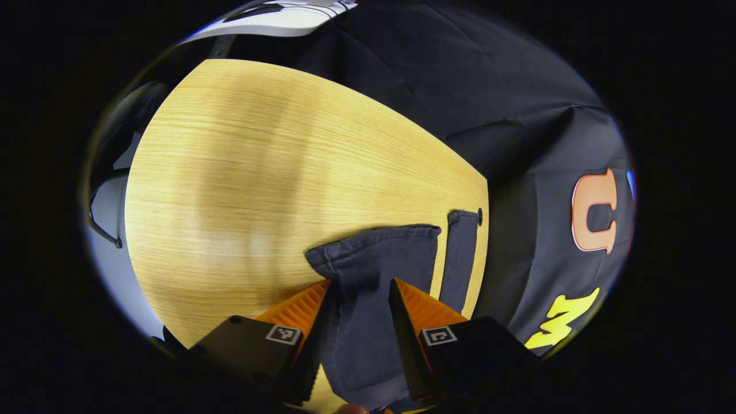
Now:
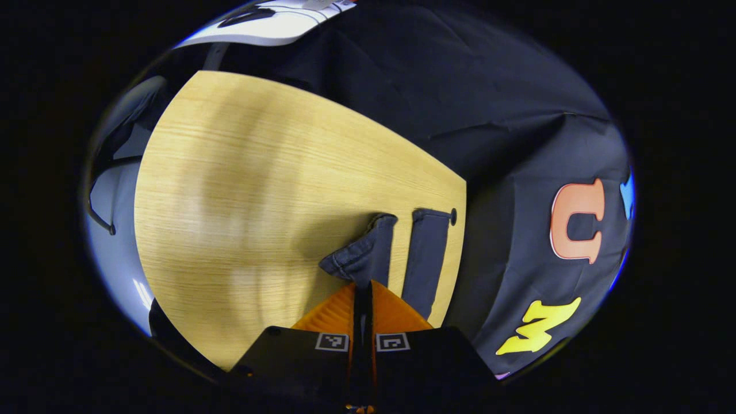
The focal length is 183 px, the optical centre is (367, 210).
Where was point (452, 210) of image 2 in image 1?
[478, 210]
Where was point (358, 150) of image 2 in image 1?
[394, 148]
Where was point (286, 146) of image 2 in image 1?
[316, 141]
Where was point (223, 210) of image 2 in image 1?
[237, 224]
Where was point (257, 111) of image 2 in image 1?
[277, 99]
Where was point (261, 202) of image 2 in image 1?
[291, 210]
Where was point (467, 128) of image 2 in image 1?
[482, 125]
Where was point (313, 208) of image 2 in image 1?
[354, 216]
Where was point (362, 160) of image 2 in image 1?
[399, 158]
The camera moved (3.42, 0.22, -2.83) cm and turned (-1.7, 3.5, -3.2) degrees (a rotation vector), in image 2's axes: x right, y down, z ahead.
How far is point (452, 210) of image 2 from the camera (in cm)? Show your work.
Match in image 1: (478, 210)
Lens distortion: too large to triangulate
Depth: about 46.5 cm
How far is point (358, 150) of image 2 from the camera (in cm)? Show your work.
Match in image 1: (394, 148)
Lens distortion: too large to triangulate
Depth: about 21.7 cm
